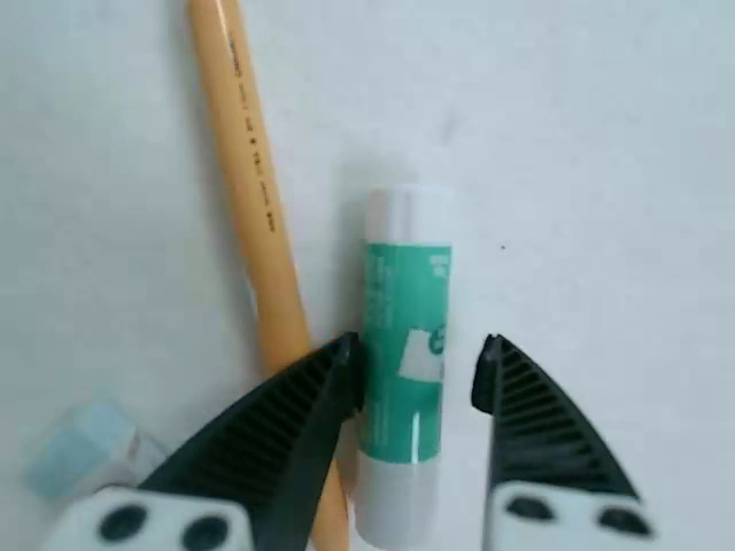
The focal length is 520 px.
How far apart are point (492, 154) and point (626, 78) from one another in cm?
4.9

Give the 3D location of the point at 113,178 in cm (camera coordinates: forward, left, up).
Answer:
(12.6, 6.4, 2.4)

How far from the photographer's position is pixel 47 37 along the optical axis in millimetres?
117

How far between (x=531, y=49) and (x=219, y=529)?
0.473ft

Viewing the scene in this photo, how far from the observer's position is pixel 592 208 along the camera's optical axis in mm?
166

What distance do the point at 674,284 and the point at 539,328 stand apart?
0.052 m

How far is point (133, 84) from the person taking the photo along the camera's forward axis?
0.406ft

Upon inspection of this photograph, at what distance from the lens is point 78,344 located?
0.425 feet

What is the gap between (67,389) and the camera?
130 millimetres

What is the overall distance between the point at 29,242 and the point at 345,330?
82 millimetres

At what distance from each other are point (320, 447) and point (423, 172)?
3.21 inches

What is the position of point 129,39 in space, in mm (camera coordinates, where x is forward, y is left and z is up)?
(122, 58, 55)

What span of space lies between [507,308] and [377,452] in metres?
0.061

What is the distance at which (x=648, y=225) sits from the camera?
172 millimetres

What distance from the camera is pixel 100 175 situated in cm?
12.5

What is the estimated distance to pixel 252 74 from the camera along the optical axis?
126 millimetres

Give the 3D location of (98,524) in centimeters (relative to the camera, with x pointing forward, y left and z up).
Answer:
(7.3, 3.9, -3.5)

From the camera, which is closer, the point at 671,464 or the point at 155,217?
the point at 155,217

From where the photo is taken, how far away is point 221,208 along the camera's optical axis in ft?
0.443
